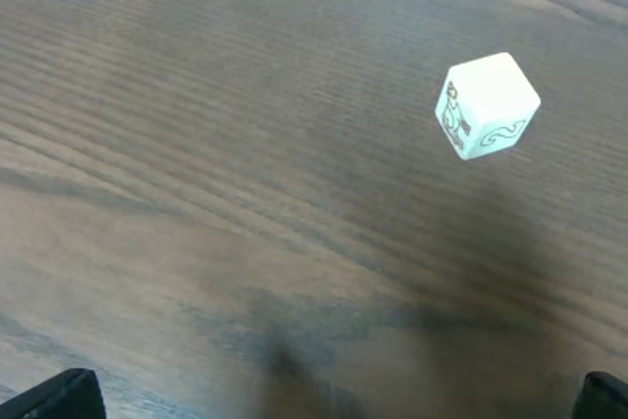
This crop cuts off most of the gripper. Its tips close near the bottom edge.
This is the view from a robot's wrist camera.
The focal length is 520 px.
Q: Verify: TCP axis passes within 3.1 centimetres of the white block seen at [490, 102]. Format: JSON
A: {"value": false}
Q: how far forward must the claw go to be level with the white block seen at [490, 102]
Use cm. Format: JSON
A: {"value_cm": 13.6}
